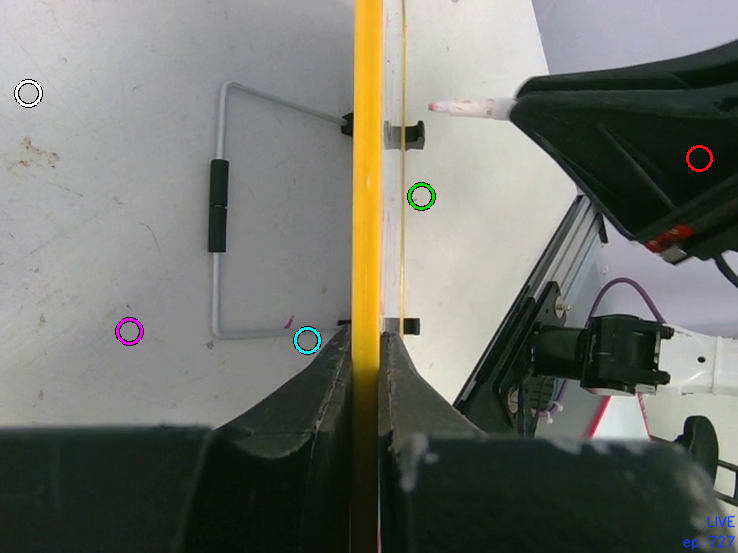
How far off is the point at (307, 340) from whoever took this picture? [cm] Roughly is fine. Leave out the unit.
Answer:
35
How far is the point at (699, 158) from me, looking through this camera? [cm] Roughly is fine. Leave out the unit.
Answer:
19
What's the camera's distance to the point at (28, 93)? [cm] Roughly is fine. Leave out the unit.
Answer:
23
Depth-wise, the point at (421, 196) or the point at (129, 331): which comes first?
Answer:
point at (129, 331)
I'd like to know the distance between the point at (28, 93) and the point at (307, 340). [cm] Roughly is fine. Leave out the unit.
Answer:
21
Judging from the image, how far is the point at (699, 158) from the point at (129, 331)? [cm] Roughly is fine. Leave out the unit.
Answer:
27
